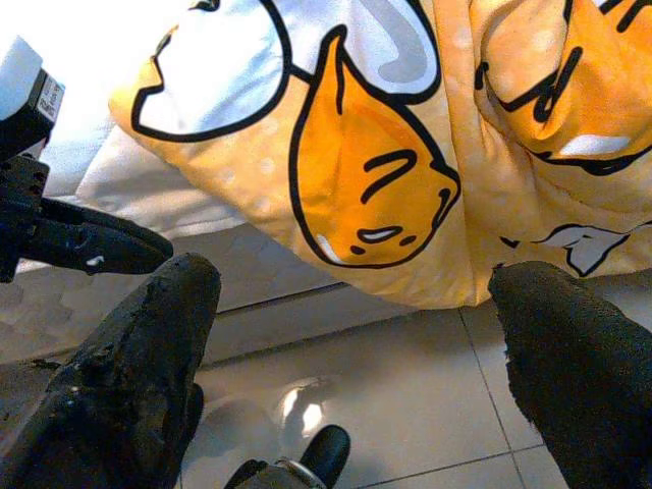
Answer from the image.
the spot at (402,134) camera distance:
25 centimetres.
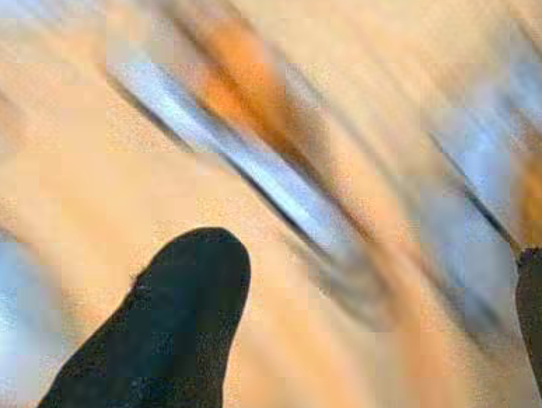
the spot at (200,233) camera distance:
10 centimetres.
